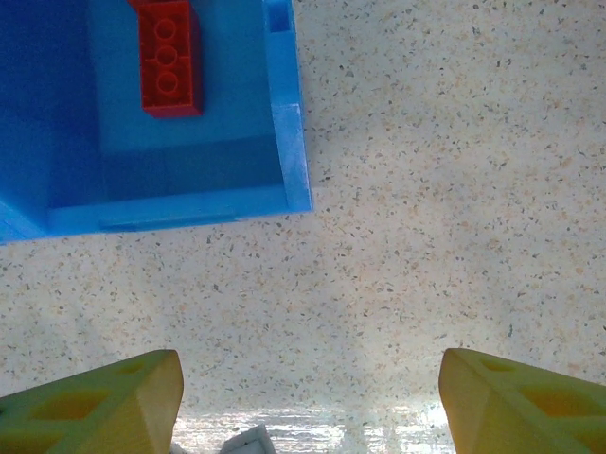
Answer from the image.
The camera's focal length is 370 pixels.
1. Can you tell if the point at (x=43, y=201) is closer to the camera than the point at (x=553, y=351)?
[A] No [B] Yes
[B] Yes
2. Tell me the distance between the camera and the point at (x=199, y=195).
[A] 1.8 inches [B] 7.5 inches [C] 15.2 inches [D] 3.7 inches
[B] 7.5 inches
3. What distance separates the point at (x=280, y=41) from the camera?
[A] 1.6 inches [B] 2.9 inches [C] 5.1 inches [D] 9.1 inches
[C] 5.1 inches
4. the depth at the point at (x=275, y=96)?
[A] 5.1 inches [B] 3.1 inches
[A] 5.1 inches
